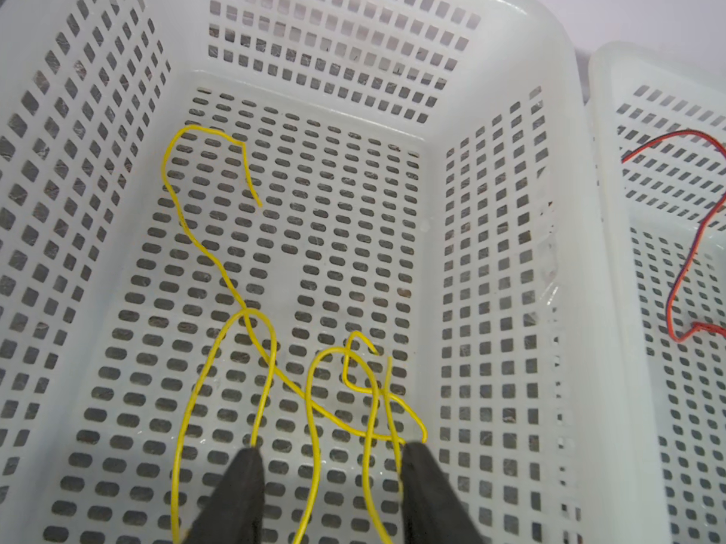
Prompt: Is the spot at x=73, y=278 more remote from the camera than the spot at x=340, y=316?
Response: No.

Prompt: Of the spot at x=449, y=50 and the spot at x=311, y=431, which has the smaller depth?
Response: I'd say the spot at x=311, y=431.

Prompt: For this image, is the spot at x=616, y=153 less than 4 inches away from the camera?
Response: No.

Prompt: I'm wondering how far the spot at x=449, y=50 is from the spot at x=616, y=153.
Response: They're about 4.5 inches apart.

